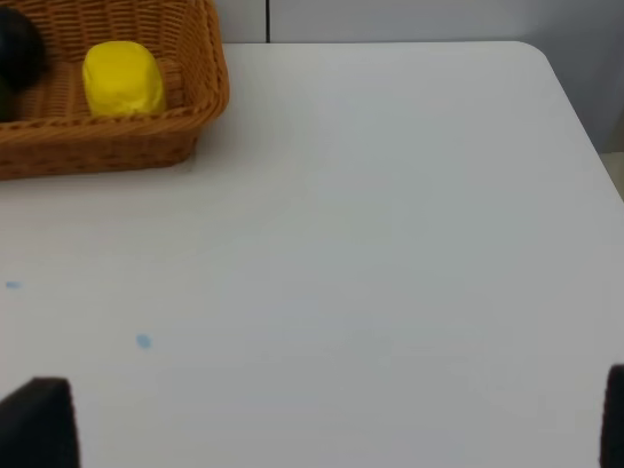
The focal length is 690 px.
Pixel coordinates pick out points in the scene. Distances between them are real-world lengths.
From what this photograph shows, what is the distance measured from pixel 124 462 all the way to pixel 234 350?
0.092m

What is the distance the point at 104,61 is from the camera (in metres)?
0.516

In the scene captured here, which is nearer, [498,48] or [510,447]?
[510,447]

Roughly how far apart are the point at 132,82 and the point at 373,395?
0.281m

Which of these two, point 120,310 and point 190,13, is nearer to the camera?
point 120,310

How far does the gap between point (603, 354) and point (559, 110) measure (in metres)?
0.264

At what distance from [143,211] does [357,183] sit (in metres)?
0.167

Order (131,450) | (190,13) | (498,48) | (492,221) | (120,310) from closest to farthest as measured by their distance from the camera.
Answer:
(131,450) < (120,310) < (492,221) < (190,13) < (498,48)

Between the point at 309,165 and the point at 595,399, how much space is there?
27.3 centimetres

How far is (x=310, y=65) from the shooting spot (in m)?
0.661

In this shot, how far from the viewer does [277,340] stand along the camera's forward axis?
1.461 feet

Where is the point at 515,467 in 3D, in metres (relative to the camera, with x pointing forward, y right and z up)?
(0.395, 0.116, -0.132)

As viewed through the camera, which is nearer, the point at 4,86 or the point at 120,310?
the point at 120,310

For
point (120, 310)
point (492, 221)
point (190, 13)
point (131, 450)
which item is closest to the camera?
point (131, 450)

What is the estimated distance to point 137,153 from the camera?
1.727ft

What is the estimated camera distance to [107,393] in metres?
0.416

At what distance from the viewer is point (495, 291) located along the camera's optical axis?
18.95 inches

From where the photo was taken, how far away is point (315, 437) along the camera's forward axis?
401 mm

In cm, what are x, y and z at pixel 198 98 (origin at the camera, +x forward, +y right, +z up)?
(55.3, -9.1, 10.8)

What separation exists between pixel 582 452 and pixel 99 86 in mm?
401

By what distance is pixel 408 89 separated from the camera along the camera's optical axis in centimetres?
64.2

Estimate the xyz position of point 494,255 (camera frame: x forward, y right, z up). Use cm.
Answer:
(50.4, 13.3, -1.6)

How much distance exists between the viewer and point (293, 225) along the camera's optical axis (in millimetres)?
515
